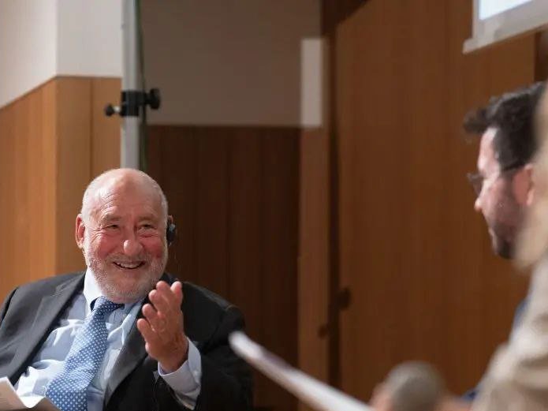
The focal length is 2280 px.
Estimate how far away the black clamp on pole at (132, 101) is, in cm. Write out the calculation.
Edge pixels: (105, 106), (161, 102)
Real size ≈ 19.7 cm
Size in the image = √((161 − 105)² + (106 − 102)²) = 56 px
Depth = focal length × real size / size in the image = 2280 × 19.7 / 56 = 802.1 cm
